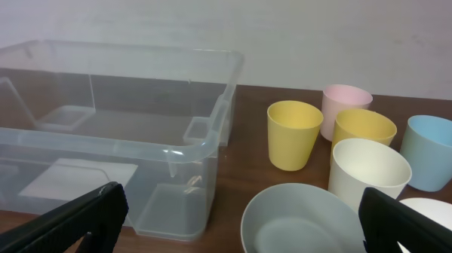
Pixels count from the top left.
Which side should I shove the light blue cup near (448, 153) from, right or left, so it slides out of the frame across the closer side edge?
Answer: left
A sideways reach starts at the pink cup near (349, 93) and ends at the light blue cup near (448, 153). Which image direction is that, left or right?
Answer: right
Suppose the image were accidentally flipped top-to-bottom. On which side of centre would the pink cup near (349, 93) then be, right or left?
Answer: right
